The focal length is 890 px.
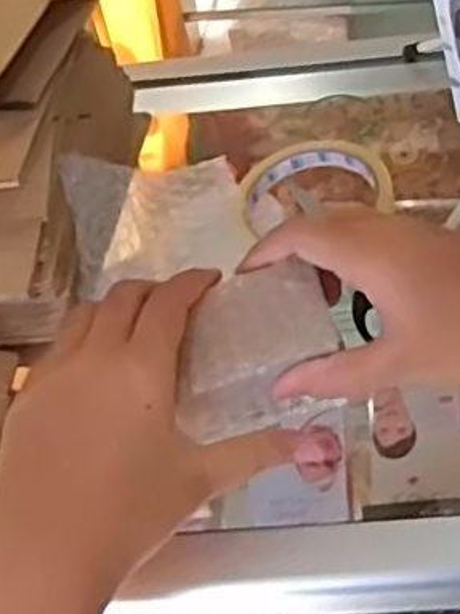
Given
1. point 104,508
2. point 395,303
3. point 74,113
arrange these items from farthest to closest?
1. point 74,113
2. point 395,303
3. point 104,508

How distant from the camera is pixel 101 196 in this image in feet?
1.675

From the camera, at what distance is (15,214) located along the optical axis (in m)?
0.448

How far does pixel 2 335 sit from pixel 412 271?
0.220m

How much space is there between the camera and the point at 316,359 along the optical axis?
1.300 feet

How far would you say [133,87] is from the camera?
1.999 feet

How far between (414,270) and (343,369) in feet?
0.176

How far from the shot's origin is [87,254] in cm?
49.4

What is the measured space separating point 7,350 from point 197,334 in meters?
0.119

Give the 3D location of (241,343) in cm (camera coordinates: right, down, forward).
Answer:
(0.6, 1.6, 40.6)

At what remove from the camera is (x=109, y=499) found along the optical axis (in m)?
0.349

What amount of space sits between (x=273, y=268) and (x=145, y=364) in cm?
8.3

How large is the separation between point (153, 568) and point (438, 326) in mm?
177

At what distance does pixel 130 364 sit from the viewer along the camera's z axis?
376mm

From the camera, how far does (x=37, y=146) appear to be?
462 mm

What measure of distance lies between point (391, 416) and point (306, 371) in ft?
0.859

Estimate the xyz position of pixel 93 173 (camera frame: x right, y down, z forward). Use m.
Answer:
(-0.075, -0.076, 0.510)

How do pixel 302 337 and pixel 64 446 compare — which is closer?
pixel 64 446

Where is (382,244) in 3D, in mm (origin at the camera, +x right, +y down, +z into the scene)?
(68, -28, 394)

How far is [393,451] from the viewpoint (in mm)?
627

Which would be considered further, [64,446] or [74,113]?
[74,113]

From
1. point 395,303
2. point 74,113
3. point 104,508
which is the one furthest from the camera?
point 74,113

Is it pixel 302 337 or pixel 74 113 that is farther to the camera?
pixel 74 113
